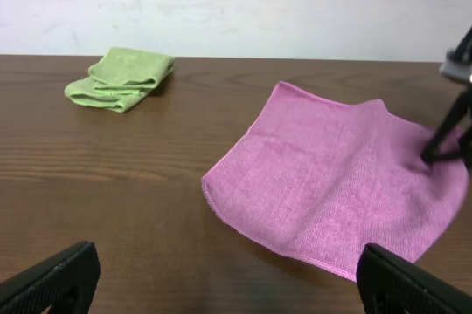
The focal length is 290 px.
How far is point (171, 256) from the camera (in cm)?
25.4
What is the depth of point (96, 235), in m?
0.266
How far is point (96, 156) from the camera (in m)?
0.348
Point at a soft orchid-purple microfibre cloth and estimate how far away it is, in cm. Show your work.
Position in the image: (323, 187)
Edge pixels: (248, 130), (434, 240)
Size in the image = sqrt((434 - 248)**2 + (240 - 130)**2) = 216 px
Actual size ~ 24.4 cm
Depth = focal length * actual size / size in the image = 290 * 24.4 / 216 = 32.8 cm
